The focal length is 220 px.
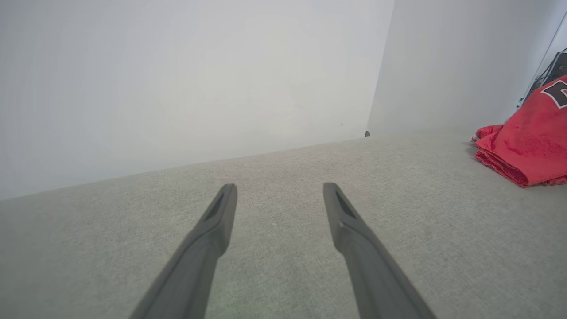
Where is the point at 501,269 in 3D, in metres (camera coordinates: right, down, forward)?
(0.178, 0.097, 0.168)

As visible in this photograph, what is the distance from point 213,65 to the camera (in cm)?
47.2

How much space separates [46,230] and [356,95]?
27.35 inches

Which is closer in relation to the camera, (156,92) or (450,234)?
(450,234)

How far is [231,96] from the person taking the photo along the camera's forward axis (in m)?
0.52

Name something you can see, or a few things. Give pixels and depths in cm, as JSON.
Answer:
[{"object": "garment", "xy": [527, 150], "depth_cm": 31.0}, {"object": "grey cloth", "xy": [443, 221], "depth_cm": 21.1}, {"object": "plain white wall", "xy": [176, 88], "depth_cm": 46.5}]

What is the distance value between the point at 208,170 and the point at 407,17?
707 mm

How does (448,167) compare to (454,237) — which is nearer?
(454,237)

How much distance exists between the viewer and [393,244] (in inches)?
7.31

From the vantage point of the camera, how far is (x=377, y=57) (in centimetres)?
62.6

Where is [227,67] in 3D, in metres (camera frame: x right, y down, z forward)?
(-0.128, -0.189, 0.485)

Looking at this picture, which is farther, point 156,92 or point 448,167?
point 156,92

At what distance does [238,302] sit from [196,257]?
10.4 cm

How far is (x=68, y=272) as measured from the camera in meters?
0.16

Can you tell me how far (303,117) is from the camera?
2.044 ft

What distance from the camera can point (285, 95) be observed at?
570 mm

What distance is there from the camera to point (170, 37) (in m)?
0.41

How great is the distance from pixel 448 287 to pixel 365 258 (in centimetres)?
14.9
